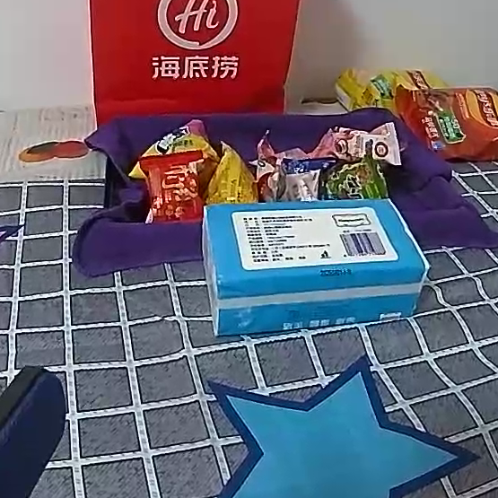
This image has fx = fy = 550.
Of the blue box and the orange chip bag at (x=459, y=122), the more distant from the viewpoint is the orange chip bag.
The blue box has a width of 0.096 m.
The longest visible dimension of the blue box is 0.159 m.
